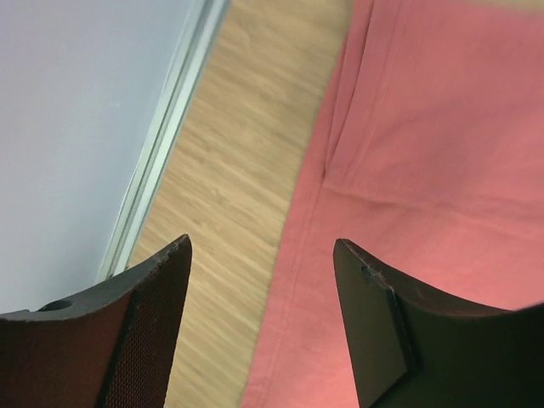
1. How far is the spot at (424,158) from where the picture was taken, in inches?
8.8 in.
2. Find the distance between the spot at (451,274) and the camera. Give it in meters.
0.229 m, roughly.
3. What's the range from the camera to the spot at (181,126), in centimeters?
It's about 28.9 cm away.
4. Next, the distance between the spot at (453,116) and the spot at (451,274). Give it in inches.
approx 4.2 in
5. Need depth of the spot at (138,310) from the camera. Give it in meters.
Roughly 0.089 m from the viewpoint.
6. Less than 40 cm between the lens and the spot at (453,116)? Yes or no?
Yes
